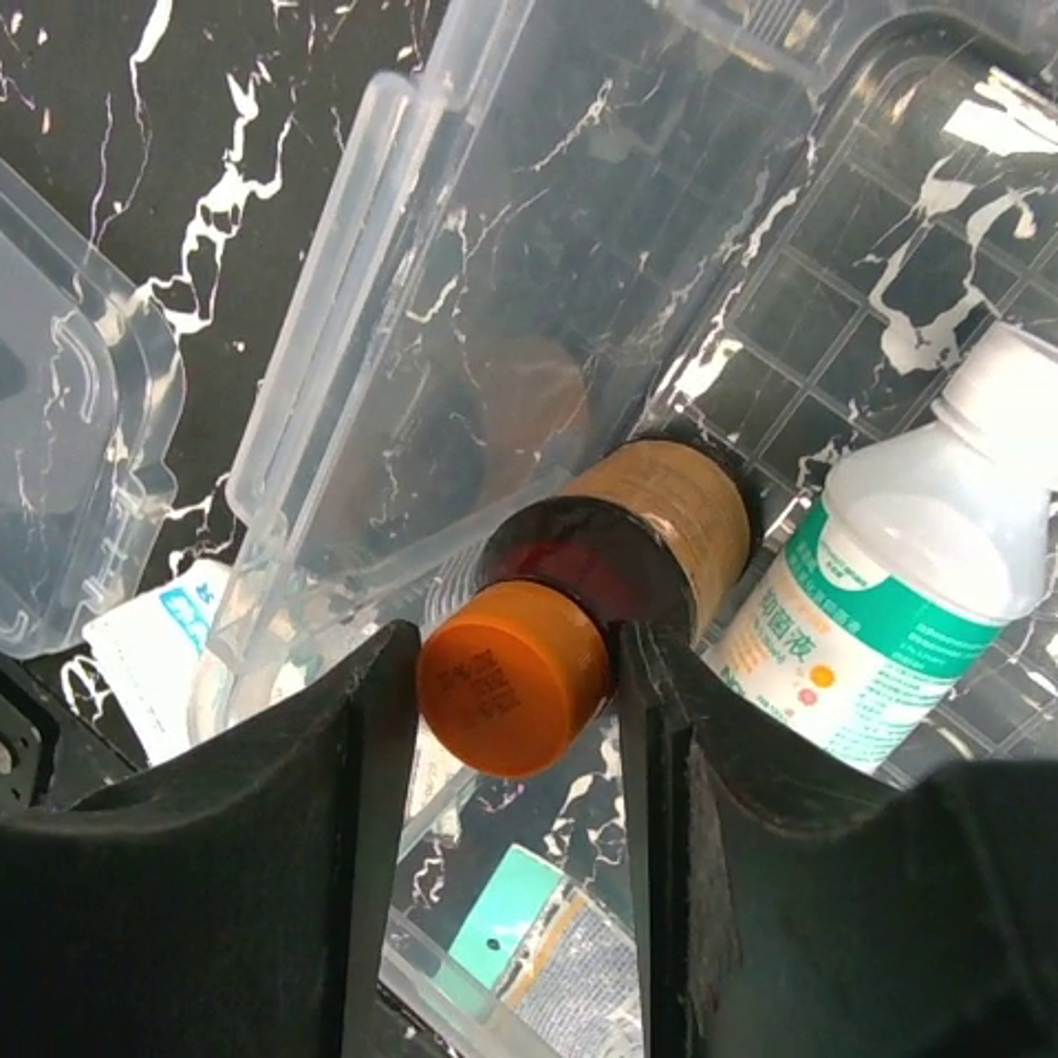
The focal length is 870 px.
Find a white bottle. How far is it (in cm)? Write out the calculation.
Pixel: (915, 556)
Edge pixels: (832, 475), (1029, 608)
Size in the image = √((1029 − 832)² + (608 − 475)²) = 238 px
True size ≈ 4.2 cm
Distance from the camera = focal length × true size / size in the image = 870 × 4.2 / 238 = 15.4 cm
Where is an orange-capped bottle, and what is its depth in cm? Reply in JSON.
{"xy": [646, 538], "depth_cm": 16.6}
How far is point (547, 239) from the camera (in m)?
0.214
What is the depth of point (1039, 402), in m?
0.147
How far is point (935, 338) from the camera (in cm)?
18.3
